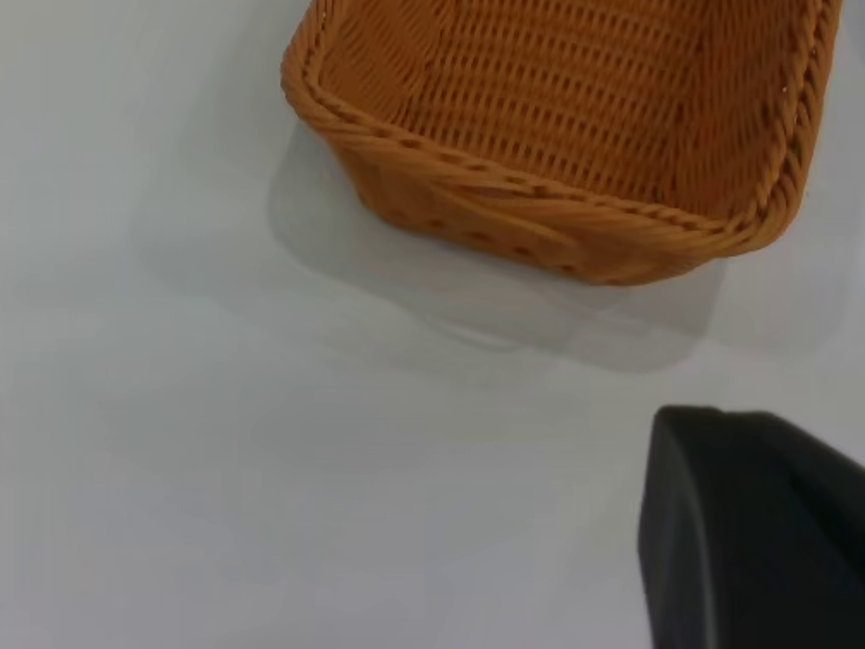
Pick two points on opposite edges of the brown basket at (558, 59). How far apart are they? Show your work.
Actual span ≈ 21.1 cm
Edges: (288, 53), (831, 53)
Apparent span = 831 − 288 = 543 px
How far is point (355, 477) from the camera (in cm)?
42.0
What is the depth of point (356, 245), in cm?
47.5
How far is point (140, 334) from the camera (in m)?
0.451
